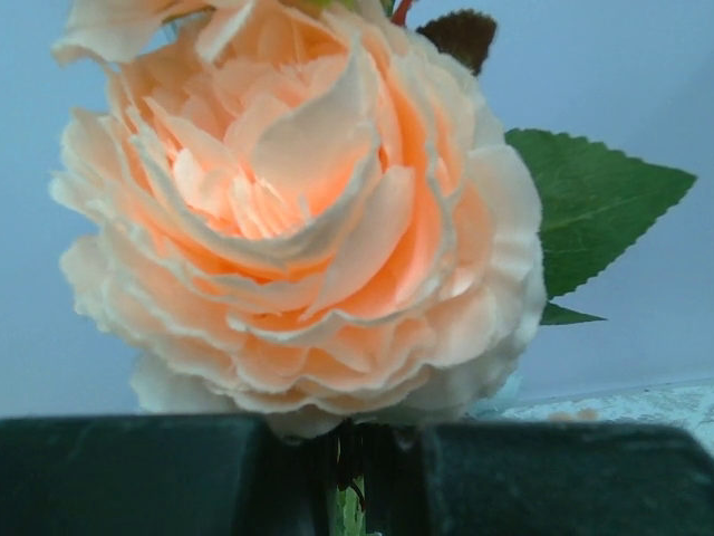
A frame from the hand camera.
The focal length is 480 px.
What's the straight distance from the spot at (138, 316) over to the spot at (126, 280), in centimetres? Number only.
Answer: 0.5
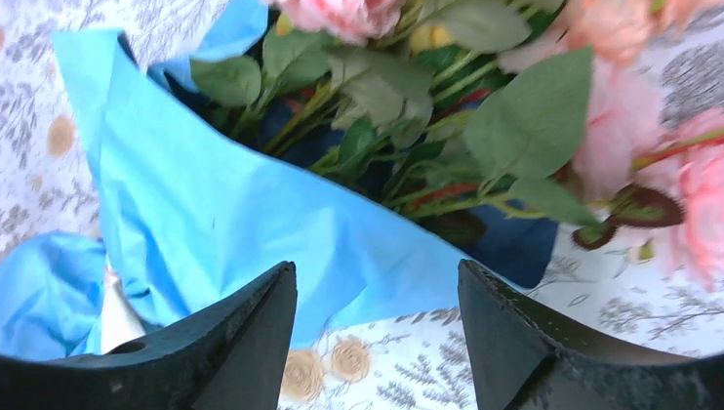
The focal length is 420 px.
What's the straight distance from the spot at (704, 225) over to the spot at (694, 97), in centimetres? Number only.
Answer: 6.1
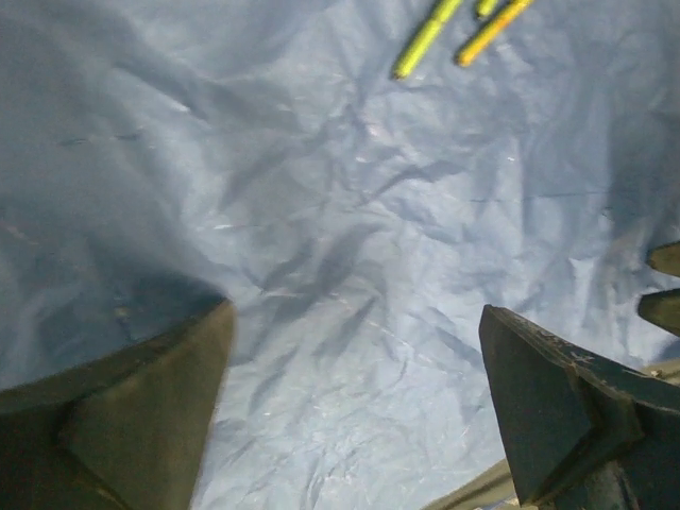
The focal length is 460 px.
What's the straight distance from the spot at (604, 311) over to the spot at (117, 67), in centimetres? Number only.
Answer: 24.7
